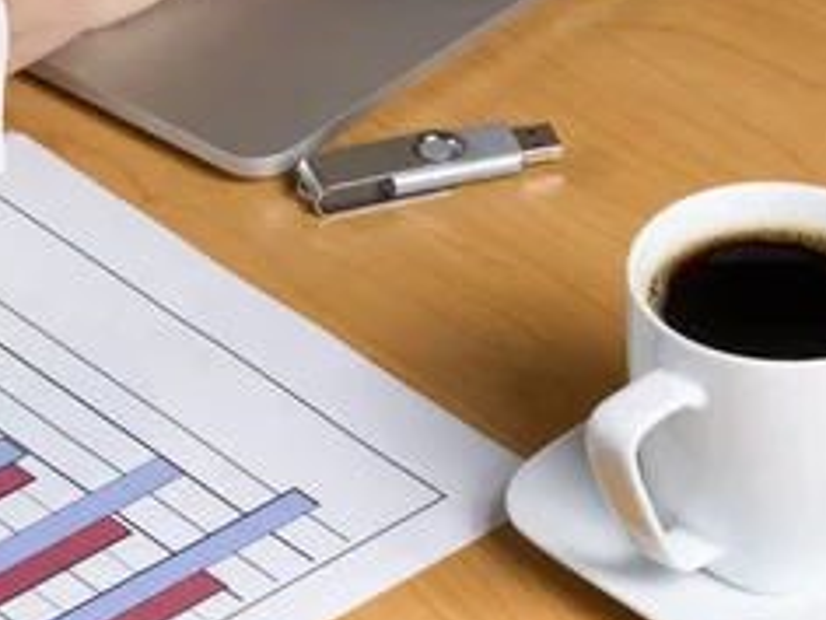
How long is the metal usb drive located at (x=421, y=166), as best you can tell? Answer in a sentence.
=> I'd put the metal usb drive located at (x=421, y=166) at 69 mm.
